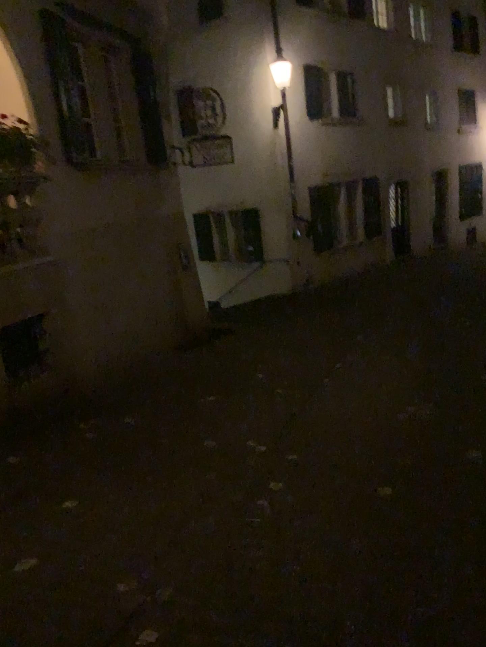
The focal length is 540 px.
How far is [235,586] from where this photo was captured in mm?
2510

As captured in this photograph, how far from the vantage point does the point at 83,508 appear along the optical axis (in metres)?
3.39

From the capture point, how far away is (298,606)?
233 cm

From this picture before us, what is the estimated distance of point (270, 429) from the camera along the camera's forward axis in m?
4.62

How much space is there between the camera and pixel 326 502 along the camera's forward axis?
3.25m

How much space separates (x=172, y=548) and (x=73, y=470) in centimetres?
137

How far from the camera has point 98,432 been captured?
4.72m

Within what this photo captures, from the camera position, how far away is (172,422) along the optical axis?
4.93 metres

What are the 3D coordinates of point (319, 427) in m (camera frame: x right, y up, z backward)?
(0.66, -0.94, -4.59)

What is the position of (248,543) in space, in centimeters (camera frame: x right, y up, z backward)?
(3, -121, -288)

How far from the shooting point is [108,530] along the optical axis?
3.11 m

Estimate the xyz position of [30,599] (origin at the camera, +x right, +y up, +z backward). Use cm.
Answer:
(-99, -132, -252)

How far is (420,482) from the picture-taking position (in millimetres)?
3391

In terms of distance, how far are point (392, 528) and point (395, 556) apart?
27 cm

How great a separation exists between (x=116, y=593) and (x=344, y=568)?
1.08 meters
